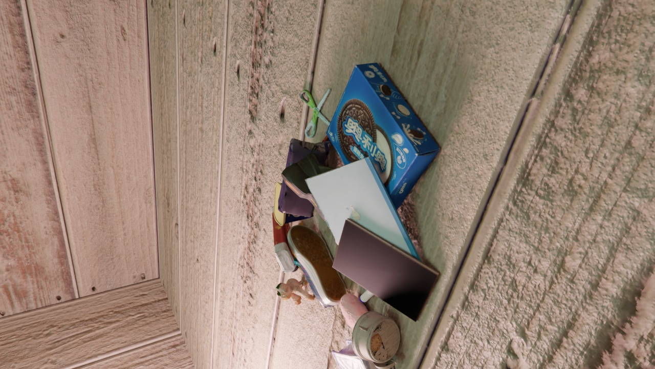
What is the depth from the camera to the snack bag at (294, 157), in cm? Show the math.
Edges: (310, 142), (292, 221)
Actual span across the view ~ 19.4 cm
Span in the image = sqrt((310 - 292)**2 + (221 - 142)**2) = 81 px
Focal length ~ 470 px
Distance from the camera = focal length * actual span / span in the image = 470 * 19.4 / 81 = 112.6 cm
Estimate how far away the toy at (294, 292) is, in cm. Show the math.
Edges: (277, 295), (308, 284)
Actual span across the view ~ 9.4 cm
Span in the image = sqrt((308 - 277)**2 + (295 - 284)**2) = 33 px
Distance from the camera = focal length * actual span / span in the image = 470 * 9.4 / 33 = 133.9 cm
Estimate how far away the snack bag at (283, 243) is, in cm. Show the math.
Edges: (272, 213), (283, 272)
Actual span across the view ~ 16.6 cm
Span in the image = sqrt((283 - 272)**2 + (272 - 213)**2) = 60 px
Distance from the camera = focal length * actual span / span in the image = 470 * 16.6 / 60 = 130.0 cm
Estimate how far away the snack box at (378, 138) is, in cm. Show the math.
Edges: (345, 87), (416, 183)
Actual span across the view ~ 23.4 cm
Span in the image = sqrt((416 - 345)**2 + (183 - 87)**2) = 119 px
Distance from the camera = focal length * actual span / span in the image = 470 * 23.4 / 119 = 92.4 cm
